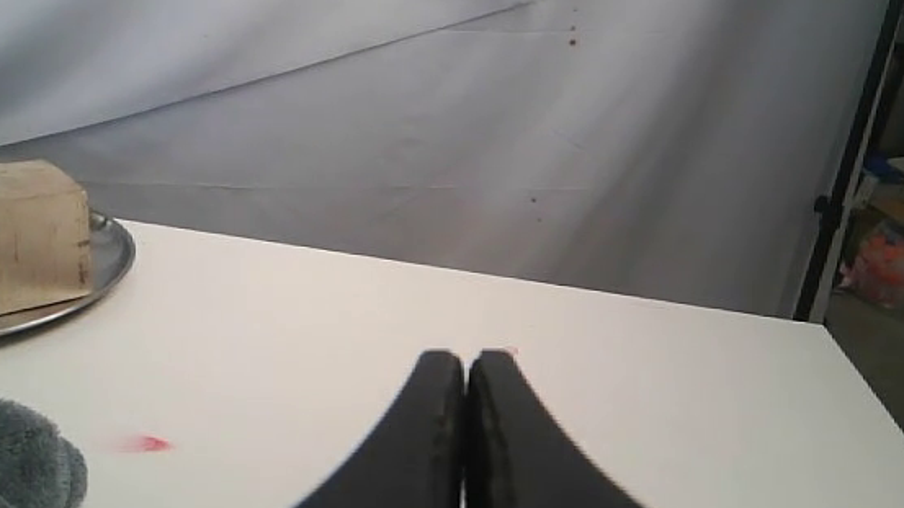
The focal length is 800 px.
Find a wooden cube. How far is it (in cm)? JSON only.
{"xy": [10, 221], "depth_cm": 52.7}
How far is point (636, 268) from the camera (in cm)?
129.3
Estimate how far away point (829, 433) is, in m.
0.549
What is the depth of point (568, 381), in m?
0.564
